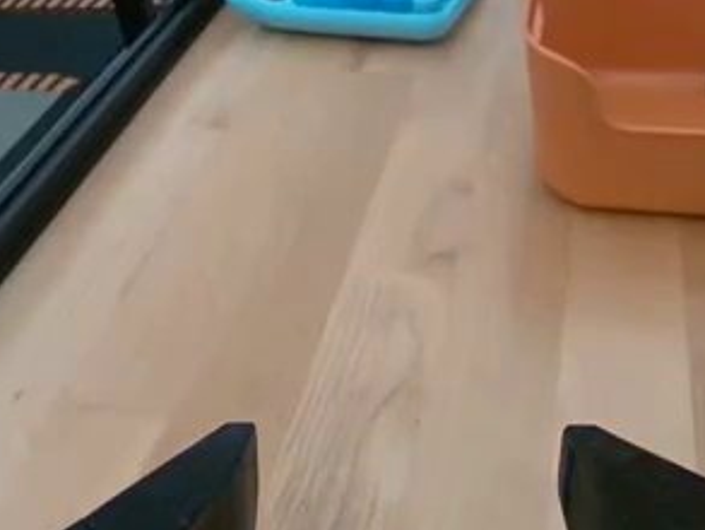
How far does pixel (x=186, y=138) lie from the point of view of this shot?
44.2 cm
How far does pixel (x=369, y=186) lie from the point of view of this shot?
38.9 cm
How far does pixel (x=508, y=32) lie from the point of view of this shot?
49.3 cm
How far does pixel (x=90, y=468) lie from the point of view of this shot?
27.9 cm
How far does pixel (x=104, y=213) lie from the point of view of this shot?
39.6 cm
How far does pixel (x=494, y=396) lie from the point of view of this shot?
28.5 cm
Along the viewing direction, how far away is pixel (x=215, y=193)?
39.9 cm
